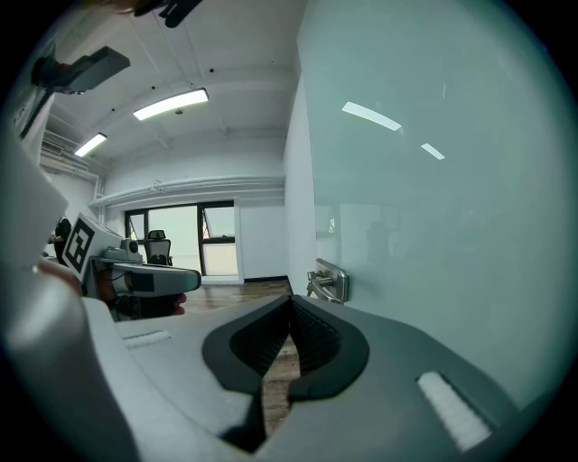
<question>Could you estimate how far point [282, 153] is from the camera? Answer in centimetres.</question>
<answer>245.1 cm</answer>
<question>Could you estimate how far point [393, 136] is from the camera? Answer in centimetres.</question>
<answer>14.7 cm</answer>
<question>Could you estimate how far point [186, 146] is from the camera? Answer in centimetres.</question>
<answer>215.6 cm</answer>
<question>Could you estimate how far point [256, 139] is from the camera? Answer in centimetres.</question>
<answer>237.5 cm</answer>
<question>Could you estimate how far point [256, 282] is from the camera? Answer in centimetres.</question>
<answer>255.2 cm</answer>
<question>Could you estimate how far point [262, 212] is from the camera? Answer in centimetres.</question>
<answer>255.7 cm</answer>
